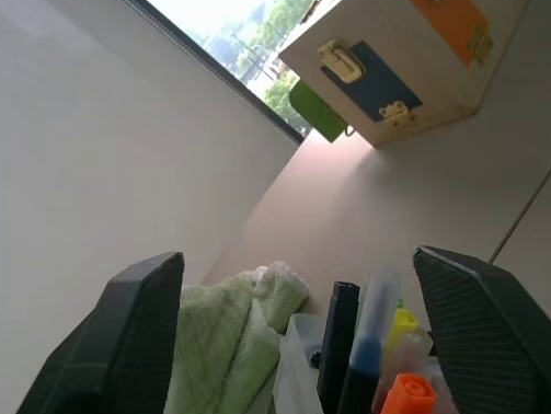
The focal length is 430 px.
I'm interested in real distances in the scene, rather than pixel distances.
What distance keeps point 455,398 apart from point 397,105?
29.1 centimetres

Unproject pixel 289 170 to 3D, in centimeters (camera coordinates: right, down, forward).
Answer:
(2.3, -6.0, 71.1)

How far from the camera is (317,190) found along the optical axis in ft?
1.65

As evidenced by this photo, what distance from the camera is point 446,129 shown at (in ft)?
1.15

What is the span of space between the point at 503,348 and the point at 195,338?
10.45 inches

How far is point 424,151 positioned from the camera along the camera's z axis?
0.36 metres

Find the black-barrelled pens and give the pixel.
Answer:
(354,409)

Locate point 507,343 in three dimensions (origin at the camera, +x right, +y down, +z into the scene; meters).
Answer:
(0.036, 0.021, 0.067)

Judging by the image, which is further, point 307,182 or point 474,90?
point 307,182

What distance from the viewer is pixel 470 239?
0.25 metres

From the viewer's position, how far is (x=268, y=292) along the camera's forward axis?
13.19 inches

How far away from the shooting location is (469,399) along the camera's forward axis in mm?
77

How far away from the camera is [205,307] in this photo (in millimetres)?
317

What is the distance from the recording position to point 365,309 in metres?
0.14

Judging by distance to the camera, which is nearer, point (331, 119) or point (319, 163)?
point (331, 119)

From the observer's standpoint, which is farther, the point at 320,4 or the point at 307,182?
the point at 307,182

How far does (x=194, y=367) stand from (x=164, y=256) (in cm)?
22.9

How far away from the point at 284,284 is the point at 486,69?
0.21 metres
